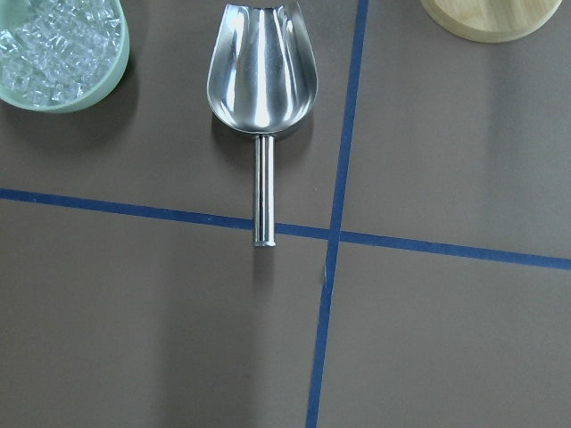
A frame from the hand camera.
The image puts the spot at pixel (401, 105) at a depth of 395 mm.
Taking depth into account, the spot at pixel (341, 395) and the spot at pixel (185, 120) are 295 mm apart.
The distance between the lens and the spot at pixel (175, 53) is 404 mm.
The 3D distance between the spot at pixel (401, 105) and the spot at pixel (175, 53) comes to 226 mm.
